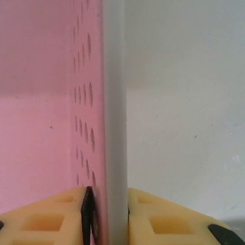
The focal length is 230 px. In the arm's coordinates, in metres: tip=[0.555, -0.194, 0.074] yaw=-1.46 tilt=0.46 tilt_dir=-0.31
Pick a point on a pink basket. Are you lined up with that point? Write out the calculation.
Pink basket: at (6, 105)
Spot straight below the gripper: (106, 199)
Offset right in the picture ≈ -0.049 m
Offset up in the picture ≈ 0.040 m
Picture right, in the arm's axes = (cos(yaw), sin(yaw)) = (cos(-1.46), sin(-1.46)) = (0.111, -0.994)
Picture up, in the arm's axes = (-sin(yaw), cos(yaw)) = (0.994, 0.111)
Move = offset right × picture right + offset up × picture up = -0.049 × (0.111, -0.994) + 0.040 × (0.994, 0.111) = (0.034, 0.053) m
Target = tip + move = (0.555, -0.194) + (0.034, 0.053) = (0.589, -0.141) m
Length of the move = √(0.034² + 0.053²) = 0.063 m
Lined up (within 0.02 m)? 0.063 ≥ 0.02, so no
